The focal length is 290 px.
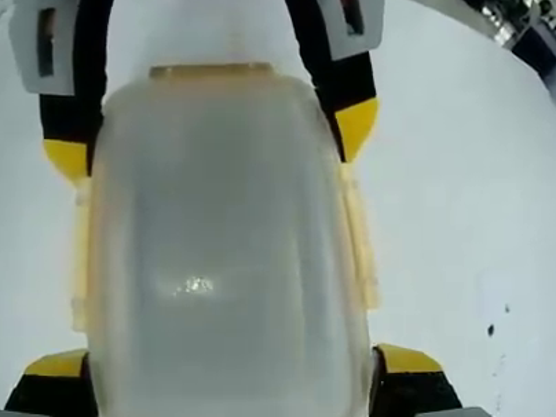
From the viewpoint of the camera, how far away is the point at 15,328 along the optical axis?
12.6cm

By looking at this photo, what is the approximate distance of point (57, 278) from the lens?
147mm

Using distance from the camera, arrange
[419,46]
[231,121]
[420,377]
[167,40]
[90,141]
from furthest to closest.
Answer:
[419,46], [167,40], [231,121], [90,141], [420,377]

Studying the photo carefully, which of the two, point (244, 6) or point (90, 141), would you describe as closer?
point (90, 141)

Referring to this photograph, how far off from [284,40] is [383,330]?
0.894 feet

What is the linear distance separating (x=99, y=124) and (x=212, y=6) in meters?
0.25

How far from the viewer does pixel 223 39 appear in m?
0.24

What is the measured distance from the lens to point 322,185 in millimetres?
152

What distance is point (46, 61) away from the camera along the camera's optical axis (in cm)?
6.0

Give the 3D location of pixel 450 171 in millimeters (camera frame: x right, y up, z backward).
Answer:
(171, 36, -248)

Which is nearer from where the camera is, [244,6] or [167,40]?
[167,40]

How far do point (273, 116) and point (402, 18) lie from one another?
36.6 centimetres

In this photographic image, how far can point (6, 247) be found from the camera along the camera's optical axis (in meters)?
0.14

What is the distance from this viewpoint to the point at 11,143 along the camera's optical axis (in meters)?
0.17

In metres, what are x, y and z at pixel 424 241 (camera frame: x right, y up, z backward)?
(0.120, -0.026, -0.214)

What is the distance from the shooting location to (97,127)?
0.327ft

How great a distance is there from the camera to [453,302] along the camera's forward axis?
0.20 metres

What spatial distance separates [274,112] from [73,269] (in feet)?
0.53

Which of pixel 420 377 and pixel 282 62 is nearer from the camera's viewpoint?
pixel 420 377

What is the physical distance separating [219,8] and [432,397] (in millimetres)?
359

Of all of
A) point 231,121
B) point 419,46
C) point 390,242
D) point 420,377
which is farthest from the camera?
point 419,46

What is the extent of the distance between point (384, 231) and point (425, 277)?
0.05m

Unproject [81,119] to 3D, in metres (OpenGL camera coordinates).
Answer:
(-0.074, 0.035, -0.089)
